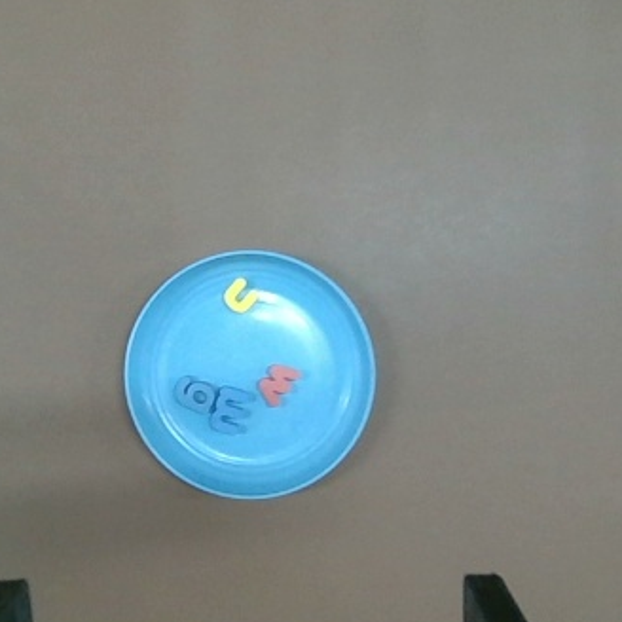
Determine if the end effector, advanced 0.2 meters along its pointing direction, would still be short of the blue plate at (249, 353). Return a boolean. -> true
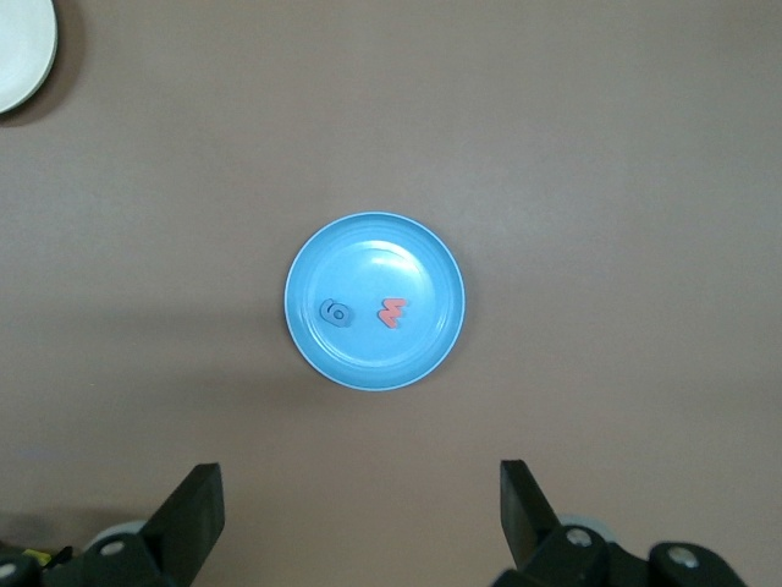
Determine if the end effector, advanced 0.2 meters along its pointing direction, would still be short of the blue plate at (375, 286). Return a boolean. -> true
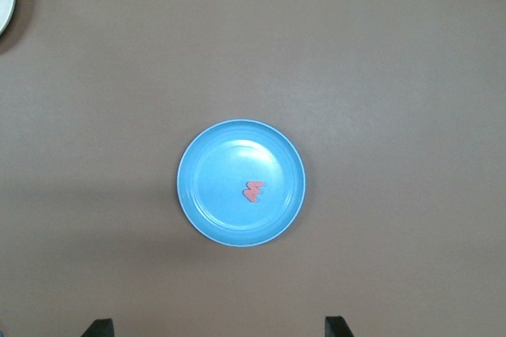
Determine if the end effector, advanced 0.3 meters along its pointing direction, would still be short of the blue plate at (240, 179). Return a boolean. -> true
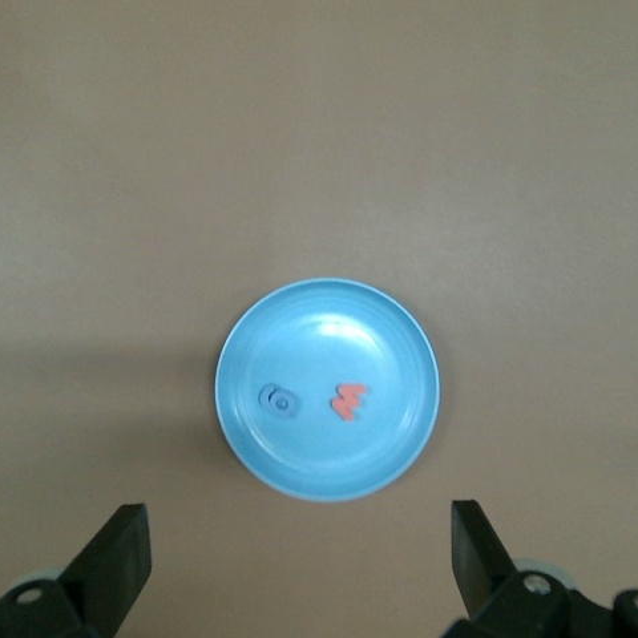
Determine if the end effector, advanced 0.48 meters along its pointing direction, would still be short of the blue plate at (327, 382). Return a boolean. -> false
